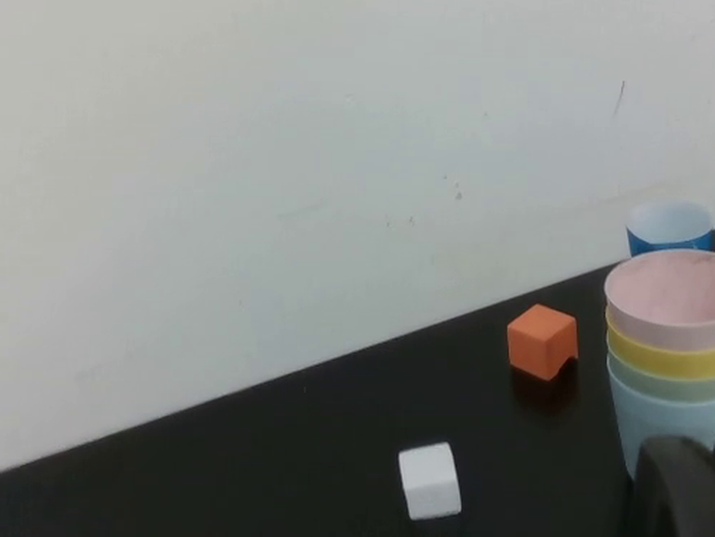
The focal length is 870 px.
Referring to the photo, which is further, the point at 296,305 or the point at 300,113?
the point at 296,305

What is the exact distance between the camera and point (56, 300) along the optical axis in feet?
2.046

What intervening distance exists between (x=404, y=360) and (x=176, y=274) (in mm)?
194

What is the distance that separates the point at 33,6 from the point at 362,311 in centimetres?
33.3

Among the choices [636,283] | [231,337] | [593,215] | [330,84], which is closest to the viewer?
[636,283]

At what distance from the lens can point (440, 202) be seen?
70.4cm

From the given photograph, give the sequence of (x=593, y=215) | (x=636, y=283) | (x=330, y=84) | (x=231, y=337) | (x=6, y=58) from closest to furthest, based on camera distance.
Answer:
(x=636, y=283), (x=6, y=58), (x=330, y=84), (x=231, y=337), (x=593, y=215)

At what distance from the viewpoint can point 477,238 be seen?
2.406ft

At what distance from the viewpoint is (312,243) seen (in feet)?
2.221

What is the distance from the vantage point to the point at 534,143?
71.2 centimetres

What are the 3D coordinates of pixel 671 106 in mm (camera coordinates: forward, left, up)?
(746, -266, 138)

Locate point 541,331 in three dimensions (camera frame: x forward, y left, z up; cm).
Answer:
(65.2, -13.7, -4.7)

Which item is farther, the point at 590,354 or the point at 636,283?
the point at 590,354

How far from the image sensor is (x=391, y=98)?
0.649 metres

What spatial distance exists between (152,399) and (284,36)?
0.295m

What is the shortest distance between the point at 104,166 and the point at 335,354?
0.247 m

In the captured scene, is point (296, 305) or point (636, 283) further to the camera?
point (296, 305)

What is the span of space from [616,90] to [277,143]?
28.8cm

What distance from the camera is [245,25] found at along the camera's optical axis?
1.929ft

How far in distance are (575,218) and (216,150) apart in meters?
0.325

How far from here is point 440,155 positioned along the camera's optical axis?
68.5cm

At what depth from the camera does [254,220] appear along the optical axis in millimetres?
651

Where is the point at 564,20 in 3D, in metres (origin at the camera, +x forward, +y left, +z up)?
(0.674, -0.158, 0.189)
